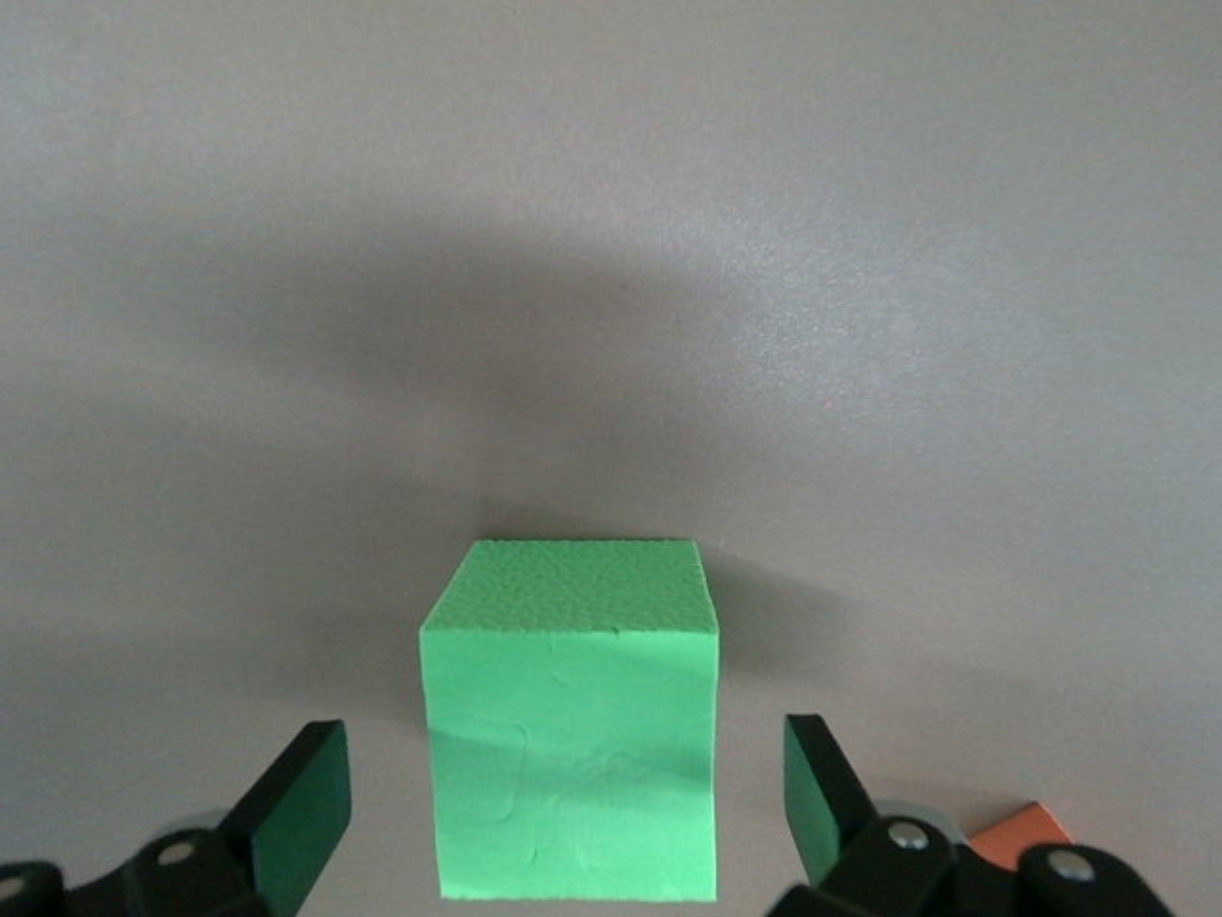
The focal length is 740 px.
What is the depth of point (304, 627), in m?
0.204
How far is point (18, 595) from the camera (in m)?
0.203
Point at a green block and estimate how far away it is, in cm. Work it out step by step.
Pixel: (569, 650)
Opposite edges: (428, 721), (715, 721)
Size in pixels = 715 − 428 = 287 px
Actual size ≈ 5.7 cm
Depth = focal length × actual size / size in pixels = 740 × 5.7 / 287 = 14.7 cm
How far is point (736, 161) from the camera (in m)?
0.177
